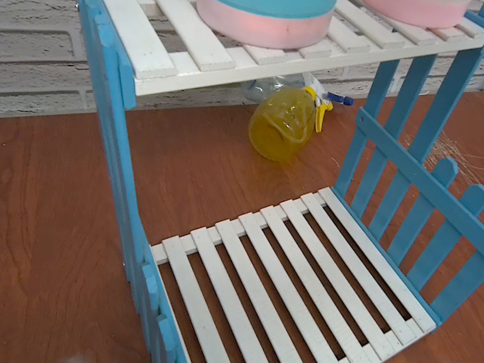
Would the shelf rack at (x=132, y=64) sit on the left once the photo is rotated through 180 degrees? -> No
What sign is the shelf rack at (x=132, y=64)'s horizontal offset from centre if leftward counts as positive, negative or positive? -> Positive
